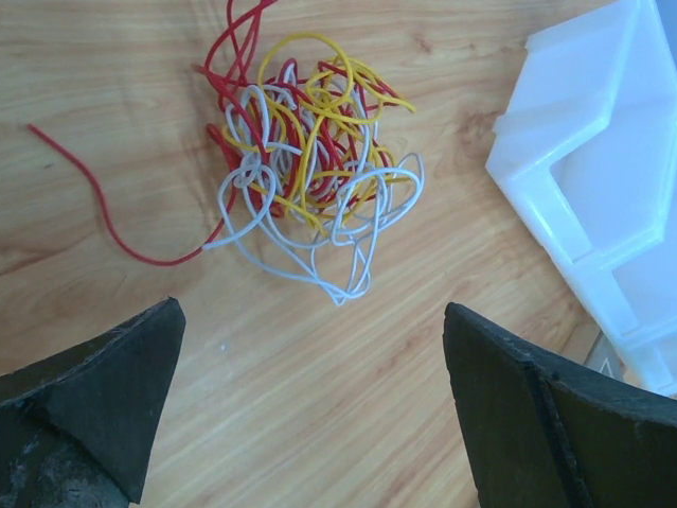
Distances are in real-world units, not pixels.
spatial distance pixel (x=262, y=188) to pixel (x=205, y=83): 5.2 cm
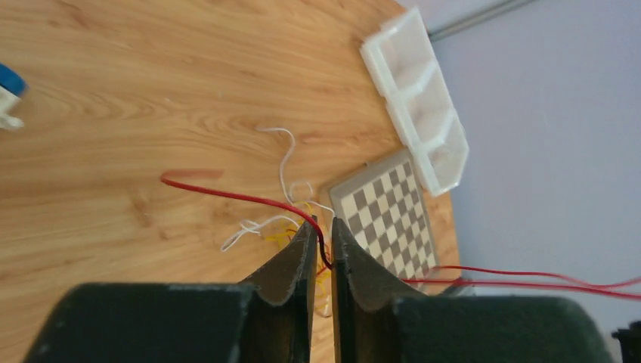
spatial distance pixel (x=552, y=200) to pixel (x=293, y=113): 71.6 cm
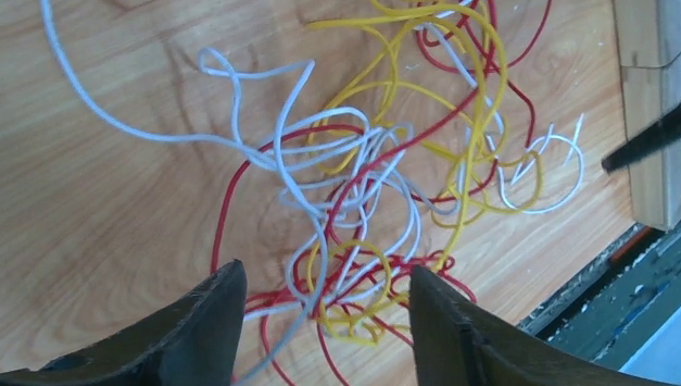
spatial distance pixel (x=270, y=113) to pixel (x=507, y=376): 13.1 cm
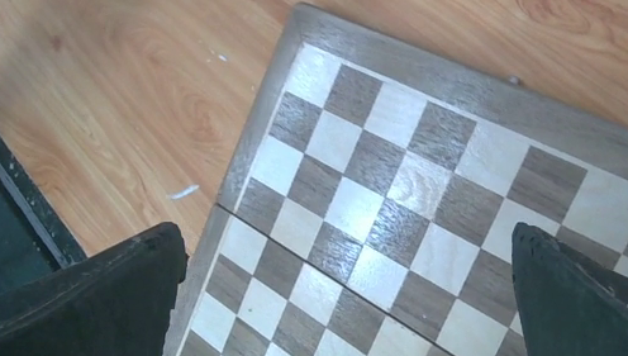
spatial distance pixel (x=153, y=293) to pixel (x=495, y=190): 19.9 cm
